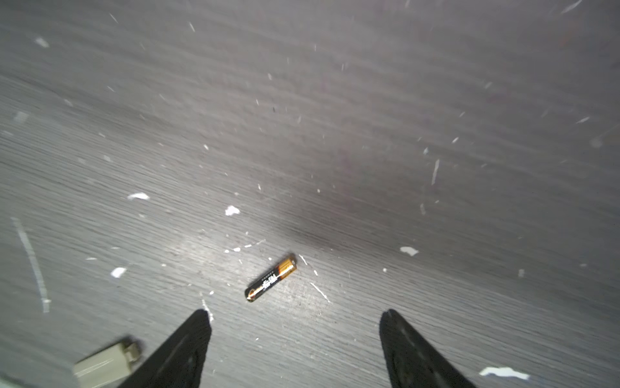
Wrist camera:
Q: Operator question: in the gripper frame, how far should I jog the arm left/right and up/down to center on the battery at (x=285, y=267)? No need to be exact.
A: left by 1 cm, down by 3 cm
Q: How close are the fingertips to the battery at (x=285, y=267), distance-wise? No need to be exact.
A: 6 cm
